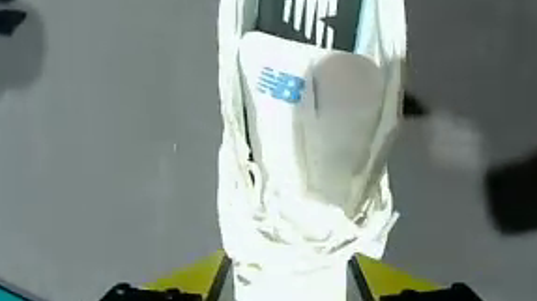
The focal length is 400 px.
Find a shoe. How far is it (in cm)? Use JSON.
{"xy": [311, 6], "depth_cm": 21.5}
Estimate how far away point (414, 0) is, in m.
0.246
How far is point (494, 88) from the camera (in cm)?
24.7
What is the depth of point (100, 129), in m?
0.281
